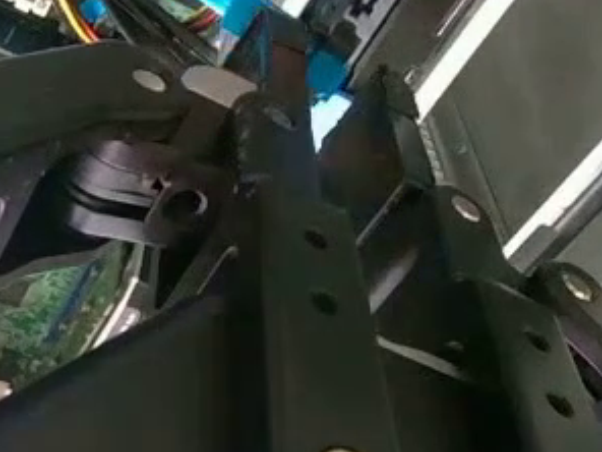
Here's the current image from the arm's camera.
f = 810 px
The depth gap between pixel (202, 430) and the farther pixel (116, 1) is 7.5in.
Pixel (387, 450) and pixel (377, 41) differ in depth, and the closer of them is pixel (387, 450).
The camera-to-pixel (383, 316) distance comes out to 4.8in.
